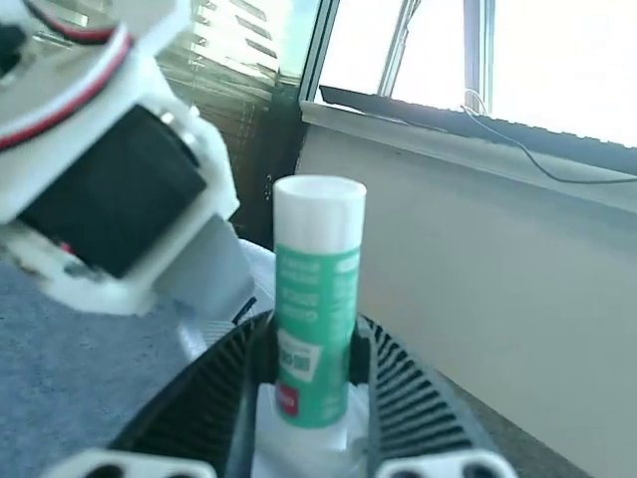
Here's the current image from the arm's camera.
Input: Estimate depth: the glue stick seen at (316,298).
Output: Approximately 11.2 cm
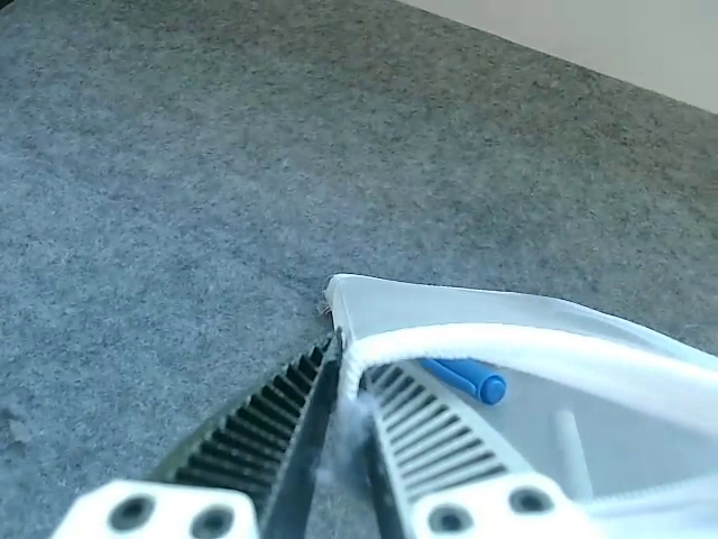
Input: Estimate depth: the surface at (337,243).
Output: Approximately 31.4 cm
